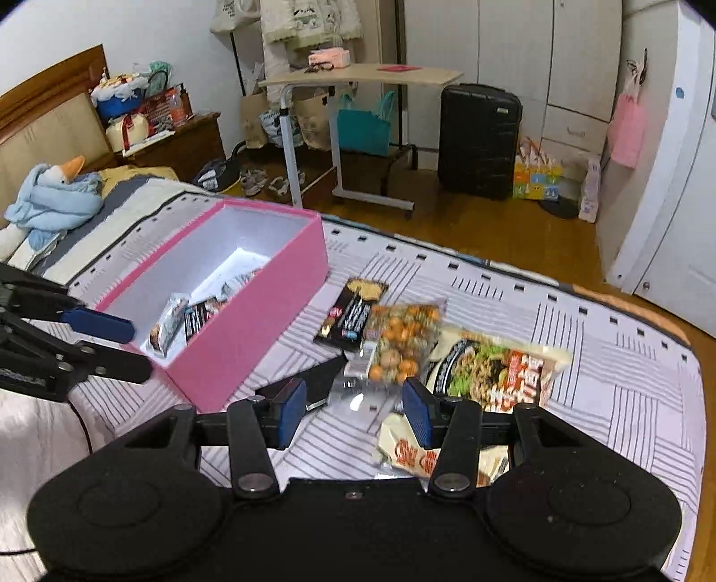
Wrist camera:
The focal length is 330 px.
Say the depth of the spot at x=513, y=439. Give it in cm. Tell me briefly.
Looks like 7.8 centimetres.
Let me know the depth of the noodle bag located at x=492, y=372. Give it in cm. Tell me briefly.
About 28.5 centimetres from the camera.
Work out how far the spot at x=101, y=383 is from the camera's viewpoint. Give it in cm. Tell me briefly.
Around 39.4 centimetres.
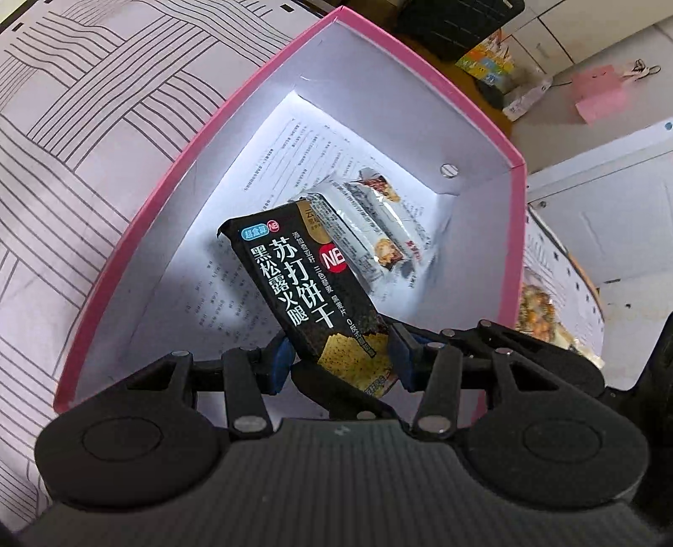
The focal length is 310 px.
Say the depth of the spot at x=408, y=365. Give it in cm. Tell me briefly.
Looks like 11.6 centimetres.
Let me know the depth of the box floor located at x=290, y=143. Give it in cm. Tell me briefly.
About 25.1 centimetres from the camera.
Work out how far the spot at x=115, y=296 is from the camera's viewpoint. Give it in cm. Tell me briefly.
Around 9.8 centimetres.
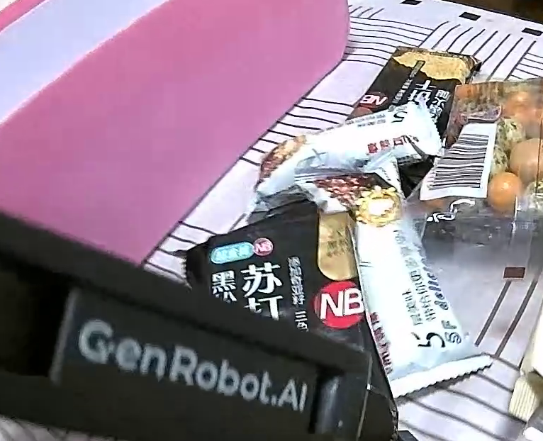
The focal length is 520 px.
Say the depth of the spot at x=108, y=133. Give it in cm. Tell me briefly.
Looks like 22.8 centimetres.
Let me know the depth of the pink box located at x=142, y=81. Give it in cm. Tell me briefly.
About 23.5 centimetres from the camera.
Work out how far the spot at x=137, y=211 is from the camera's viewpoint. Give it in cm. Tell me briefly.
Around 25.7 centimetres.
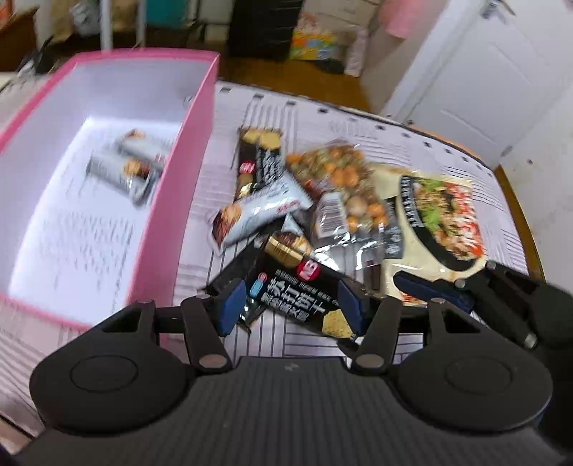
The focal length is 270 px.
Say the depth of the silver bar pack located at x=258, y=212. Give it in cm. Tell me briefly.
Looks like 24.8 centimetres.
Let me know the depth of the cream noodle packet located at x=437, y=222. Give it in cm. Tell me briefly.
About 24.8 centimetres from the camera.
Work out how far the black cracker pack located at x=297, y=294 is from the camera's viewpoint. Give it in cm. Tell me briefly.
Around 21.2 centimetres.
